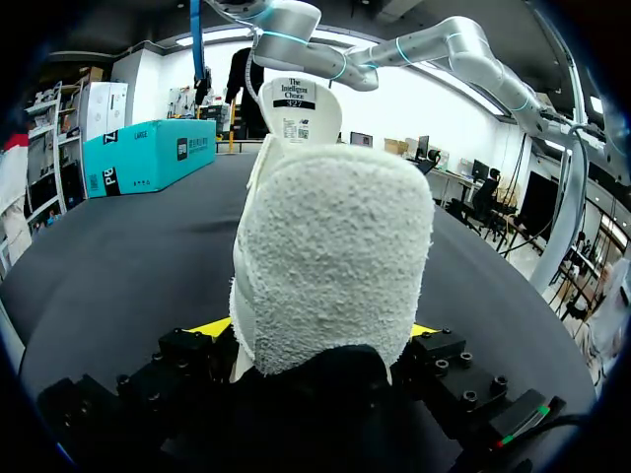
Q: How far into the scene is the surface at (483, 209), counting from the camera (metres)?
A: 2.17
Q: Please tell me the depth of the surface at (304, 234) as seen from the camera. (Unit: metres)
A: 0.05
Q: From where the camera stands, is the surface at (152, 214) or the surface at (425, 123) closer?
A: surface at (152, 214)
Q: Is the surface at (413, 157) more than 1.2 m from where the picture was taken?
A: yes
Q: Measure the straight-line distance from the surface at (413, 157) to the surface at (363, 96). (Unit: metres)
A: 1.26
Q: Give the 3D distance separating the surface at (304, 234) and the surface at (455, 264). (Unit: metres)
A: 0.27
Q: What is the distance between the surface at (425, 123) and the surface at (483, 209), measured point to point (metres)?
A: 1.80
